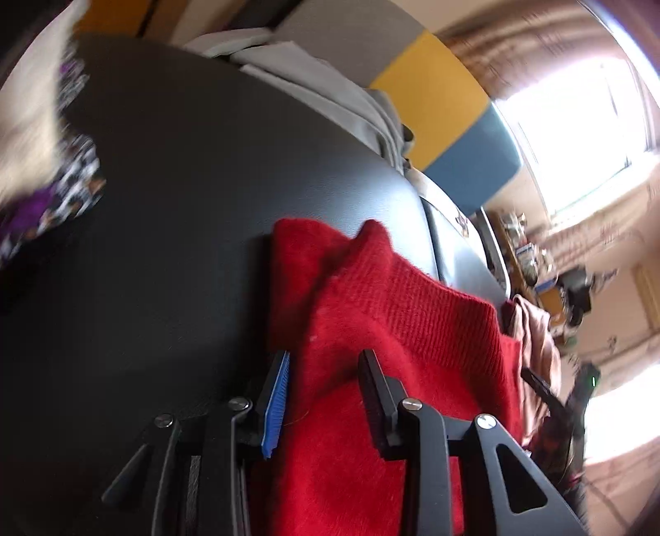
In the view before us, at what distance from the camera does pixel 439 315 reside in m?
0.178

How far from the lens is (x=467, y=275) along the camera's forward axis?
1.368ft

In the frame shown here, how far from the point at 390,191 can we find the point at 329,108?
32.7 cm

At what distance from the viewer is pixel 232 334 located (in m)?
0.134

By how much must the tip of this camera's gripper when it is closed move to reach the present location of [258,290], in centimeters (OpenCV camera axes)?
(-4.1, -3.3, 2.4)

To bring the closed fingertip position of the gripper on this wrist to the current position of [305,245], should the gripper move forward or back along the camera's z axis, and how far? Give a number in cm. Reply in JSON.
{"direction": "forward", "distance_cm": 2.9}

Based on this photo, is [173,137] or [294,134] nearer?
[173,137]

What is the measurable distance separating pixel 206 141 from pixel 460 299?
0.807 ft

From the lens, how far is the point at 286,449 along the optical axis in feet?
0.319

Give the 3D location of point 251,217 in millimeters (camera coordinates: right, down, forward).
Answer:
(-52, -50, 173)

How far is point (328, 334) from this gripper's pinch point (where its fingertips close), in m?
0.011

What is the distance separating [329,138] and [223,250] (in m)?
0.241

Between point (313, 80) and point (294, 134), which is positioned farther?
point (313, 80)

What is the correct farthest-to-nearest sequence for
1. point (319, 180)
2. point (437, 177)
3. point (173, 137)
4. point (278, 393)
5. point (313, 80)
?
1. point (437, 177)
2. point (313, 80)
3. point (319, 180)
4. point (173, 137)
5. point (278, 393)

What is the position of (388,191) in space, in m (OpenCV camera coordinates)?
(0.091, -0.137, 0.337)

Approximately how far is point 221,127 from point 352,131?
1.425 ft

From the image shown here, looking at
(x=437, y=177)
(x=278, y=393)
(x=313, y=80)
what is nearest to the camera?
(x=278, y=393)

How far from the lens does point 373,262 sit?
0.163 m

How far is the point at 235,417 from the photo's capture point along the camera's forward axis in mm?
70

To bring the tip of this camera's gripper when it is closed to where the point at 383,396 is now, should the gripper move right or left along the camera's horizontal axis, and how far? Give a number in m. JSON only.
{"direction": "right", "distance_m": 0.021}

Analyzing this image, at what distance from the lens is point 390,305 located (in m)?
0.166

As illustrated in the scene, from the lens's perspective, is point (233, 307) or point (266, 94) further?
point (266, 94)

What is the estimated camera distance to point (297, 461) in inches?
3.78

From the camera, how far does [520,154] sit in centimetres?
79.1

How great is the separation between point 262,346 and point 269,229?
8.4cm

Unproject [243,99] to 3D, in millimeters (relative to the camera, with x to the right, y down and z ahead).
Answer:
(-95, -220, 228)

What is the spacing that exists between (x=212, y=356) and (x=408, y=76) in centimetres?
93.6
